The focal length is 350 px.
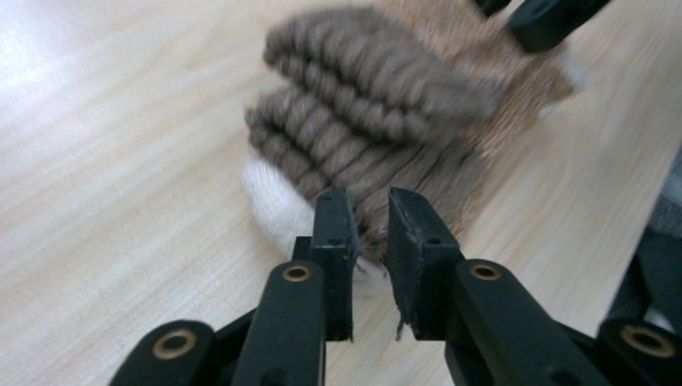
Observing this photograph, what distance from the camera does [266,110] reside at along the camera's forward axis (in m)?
0.129

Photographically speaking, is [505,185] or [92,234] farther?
[505,185]

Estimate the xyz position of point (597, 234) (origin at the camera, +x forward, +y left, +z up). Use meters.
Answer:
(0.187, -0.139, -0.022)

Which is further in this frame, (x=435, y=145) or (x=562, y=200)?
(x=562, y=200)

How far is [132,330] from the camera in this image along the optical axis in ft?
0.423

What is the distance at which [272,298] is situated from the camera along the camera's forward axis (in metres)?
0.063

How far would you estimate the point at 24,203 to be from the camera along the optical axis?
0.145 m

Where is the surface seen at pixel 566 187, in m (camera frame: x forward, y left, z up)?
(0.200, -0.130, 0.003)

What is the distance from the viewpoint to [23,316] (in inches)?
4.95

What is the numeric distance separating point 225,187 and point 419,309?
11.6 cm

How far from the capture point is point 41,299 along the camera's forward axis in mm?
129

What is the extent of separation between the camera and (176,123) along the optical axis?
17.6cm

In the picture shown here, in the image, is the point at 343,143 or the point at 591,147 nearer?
the point at 343,143

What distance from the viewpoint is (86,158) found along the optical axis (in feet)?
0.521

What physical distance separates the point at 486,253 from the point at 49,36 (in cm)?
25.8

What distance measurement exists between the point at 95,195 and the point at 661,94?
374 millimetres

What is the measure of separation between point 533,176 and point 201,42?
20.9 centimetres

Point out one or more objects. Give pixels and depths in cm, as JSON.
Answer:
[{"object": "ribbed cuff", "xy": [378, 105], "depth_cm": 10.6}]
